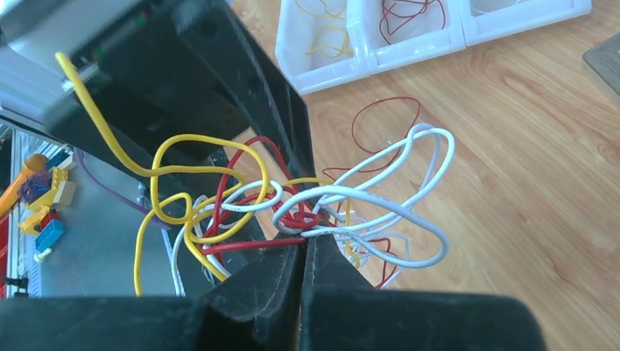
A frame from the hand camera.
How much further from the lens than pixel [465, 288] is pixel [97, 283]?

Estimated 31.3 cm.

Which of the two, pixel [149, 74] or pixel [489, 30], is further from the camera?

Looks like pixel [489, 30].

How far does pixel [394, 5] lie from the point of view of this shot?

Pixel [394, 5] sits about 54.8 cm away.

Now determine: pixel [89, 115] or pixel [511, 313], which is farther from the camera?

Pixel [89, 115] is farther.

